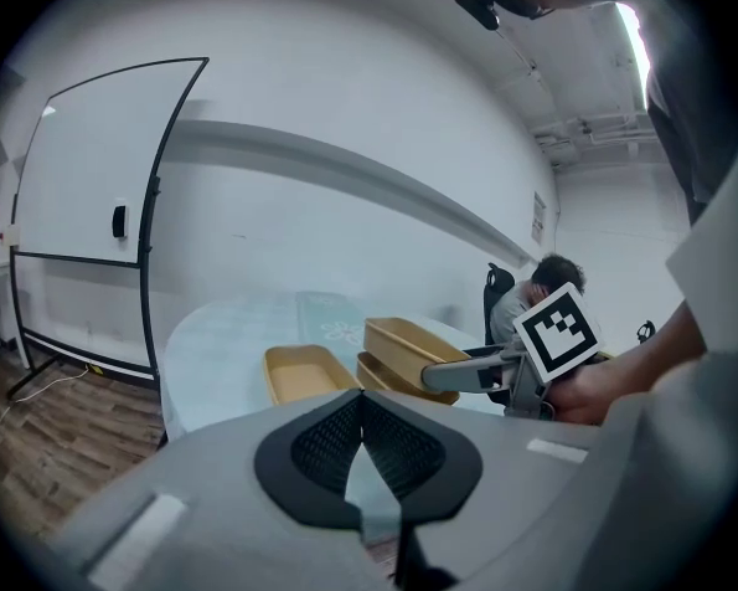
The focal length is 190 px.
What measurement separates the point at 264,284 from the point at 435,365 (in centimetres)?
95.5

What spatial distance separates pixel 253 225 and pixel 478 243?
1.712 meters

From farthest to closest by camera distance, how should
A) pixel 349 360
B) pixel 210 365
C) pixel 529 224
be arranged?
pixel 529 224, pixel 349 360, pixel 210 365

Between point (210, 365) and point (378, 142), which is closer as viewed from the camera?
point (210, 365)

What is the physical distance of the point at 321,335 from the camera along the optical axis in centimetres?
48.2

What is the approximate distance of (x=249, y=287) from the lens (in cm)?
87.7

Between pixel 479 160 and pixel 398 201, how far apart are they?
0.806 meters

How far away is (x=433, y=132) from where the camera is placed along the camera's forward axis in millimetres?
952

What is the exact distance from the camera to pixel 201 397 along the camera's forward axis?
0.586 feet

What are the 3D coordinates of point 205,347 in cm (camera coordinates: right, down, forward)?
(-31.9, 10.1, 28.6)

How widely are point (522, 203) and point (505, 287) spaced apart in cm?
120.2

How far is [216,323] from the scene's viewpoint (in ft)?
1.276

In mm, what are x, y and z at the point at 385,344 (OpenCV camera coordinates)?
(23, 70, 261)

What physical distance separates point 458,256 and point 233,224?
155.6cm

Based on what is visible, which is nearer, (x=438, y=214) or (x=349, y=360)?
(x=349, y=360)

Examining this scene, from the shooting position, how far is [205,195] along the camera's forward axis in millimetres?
677

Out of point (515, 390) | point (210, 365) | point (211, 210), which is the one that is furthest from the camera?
point (211, 210)

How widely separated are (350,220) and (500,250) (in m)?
1.617

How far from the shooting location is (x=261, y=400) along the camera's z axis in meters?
0.218

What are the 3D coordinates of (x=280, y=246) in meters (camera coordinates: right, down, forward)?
(-0.457, -0.258, 0.902)

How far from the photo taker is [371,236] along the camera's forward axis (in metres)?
1.101

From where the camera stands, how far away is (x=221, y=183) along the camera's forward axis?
698 millimetres

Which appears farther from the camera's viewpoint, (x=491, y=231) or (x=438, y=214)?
(x=491, y=231)
